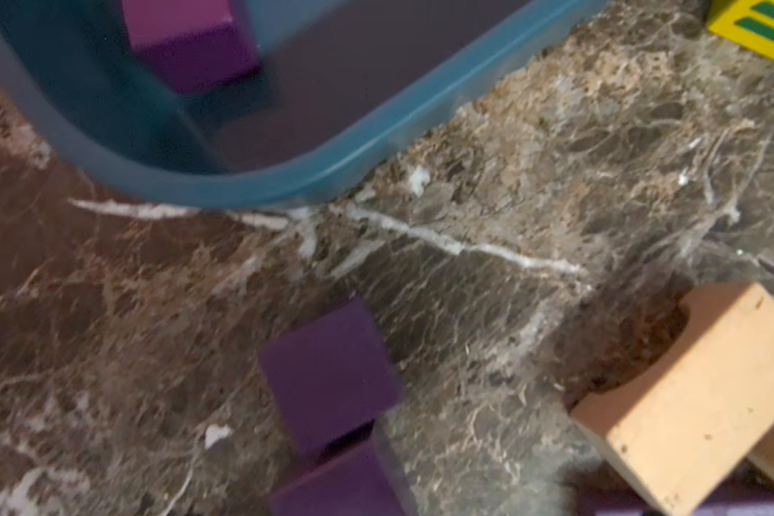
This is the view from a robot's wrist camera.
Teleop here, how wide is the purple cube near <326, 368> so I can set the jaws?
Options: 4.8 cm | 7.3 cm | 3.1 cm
3.1 cm
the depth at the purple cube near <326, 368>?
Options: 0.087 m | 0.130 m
0.130 m
